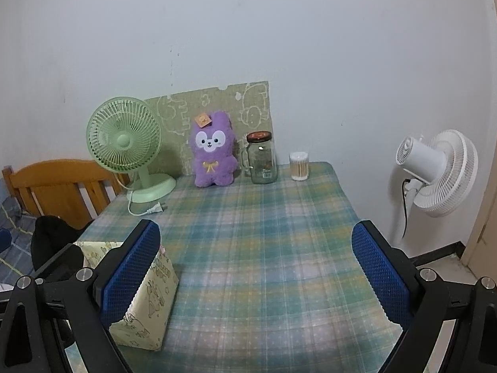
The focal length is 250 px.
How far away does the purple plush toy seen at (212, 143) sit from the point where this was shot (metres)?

About 0.71 m

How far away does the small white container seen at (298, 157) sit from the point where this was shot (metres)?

About 0.68 m

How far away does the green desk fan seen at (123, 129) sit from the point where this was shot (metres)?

About 0.57 m

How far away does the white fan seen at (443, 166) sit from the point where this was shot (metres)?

About 0.58 m

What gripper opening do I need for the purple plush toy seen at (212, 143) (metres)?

About 0.12 m

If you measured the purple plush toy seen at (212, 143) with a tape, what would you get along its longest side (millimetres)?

About 187 mm

